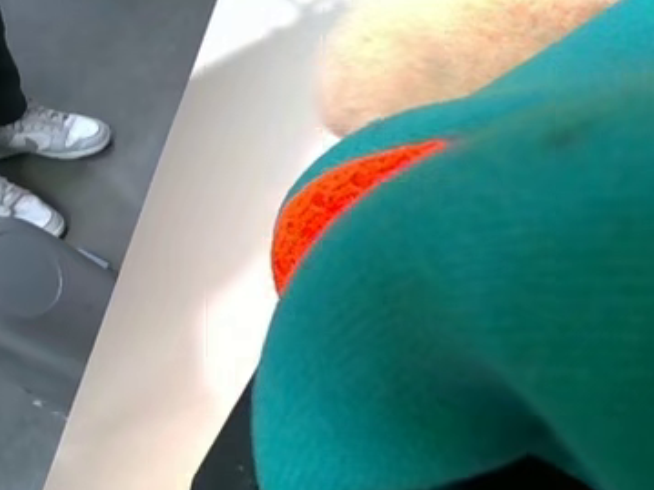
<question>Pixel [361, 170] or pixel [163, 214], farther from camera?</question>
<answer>Pixel [163, 214].</answer>
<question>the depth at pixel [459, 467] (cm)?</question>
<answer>5.4 centimetres.</answer>
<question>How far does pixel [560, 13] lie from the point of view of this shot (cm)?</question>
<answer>9.6 centimetres.</answer>
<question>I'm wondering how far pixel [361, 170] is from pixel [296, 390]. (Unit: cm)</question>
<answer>2.4 centimetres.</answer>
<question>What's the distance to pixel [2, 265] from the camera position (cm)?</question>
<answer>33.5 centimetres.</answer>
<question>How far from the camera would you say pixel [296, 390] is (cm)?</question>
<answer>5.4 centimetres.</answer>
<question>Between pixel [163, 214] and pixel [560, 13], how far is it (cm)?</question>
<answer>25.5 centimetres.</answer>
